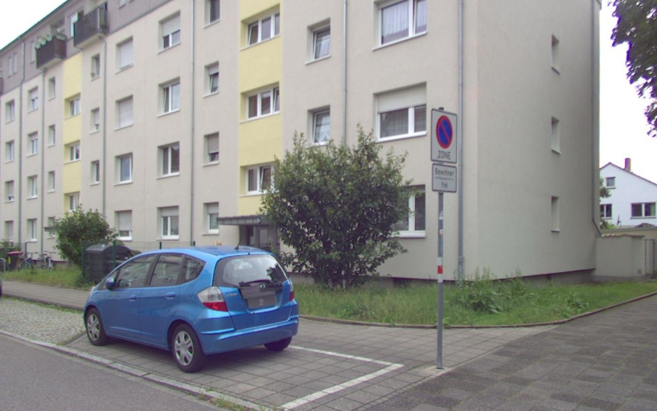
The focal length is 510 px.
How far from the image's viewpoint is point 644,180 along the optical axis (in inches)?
1927

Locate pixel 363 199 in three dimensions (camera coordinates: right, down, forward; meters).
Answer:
(0.76, -0.13, 11.47)

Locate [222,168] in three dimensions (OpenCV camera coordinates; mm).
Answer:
(-4154, -1398, 19921)

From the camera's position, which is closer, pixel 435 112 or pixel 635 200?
pixel 435 112

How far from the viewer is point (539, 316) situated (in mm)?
9701

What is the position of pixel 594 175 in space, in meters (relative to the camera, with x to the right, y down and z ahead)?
(11.12, -1.18, 22.18)

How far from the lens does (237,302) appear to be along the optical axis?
19.8 ft

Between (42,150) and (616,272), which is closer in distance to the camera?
(616,272)

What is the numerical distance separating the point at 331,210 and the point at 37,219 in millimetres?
26846

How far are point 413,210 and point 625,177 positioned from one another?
4352 centimetres

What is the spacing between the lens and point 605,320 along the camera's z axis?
1017 cm

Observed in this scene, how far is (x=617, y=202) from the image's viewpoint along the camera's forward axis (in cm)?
5013

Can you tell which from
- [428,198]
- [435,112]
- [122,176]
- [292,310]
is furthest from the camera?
[122,176]

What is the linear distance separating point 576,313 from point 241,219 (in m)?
10.7

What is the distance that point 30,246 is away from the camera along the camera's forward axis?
1261 inches

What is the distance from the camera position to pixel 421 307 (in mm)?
9693

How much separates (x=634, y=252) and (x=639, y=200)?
104 ft

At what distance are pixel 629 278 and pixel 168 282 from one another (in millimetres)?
20900

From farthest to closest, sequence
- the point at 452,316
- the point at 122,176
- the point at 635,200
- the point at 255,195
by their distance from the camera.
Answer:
the point at 635,200, the point at 122,176, the point at 255,195, the point at 452,316

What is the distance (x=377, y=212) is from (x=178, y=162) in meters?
15.2

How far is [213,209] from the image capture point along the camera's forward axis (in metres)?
20.5

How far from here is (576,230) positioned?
2003 cm

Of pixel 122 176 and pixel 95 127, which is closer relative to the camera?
pixel 122 176
